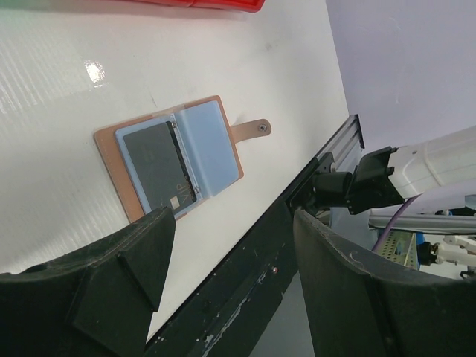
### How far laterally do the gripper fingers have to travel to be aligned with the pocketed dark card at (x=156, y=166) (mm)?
Left: 74 millimetres.

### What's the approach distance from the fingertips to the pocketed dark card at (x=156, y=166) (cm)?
10 centimetres.

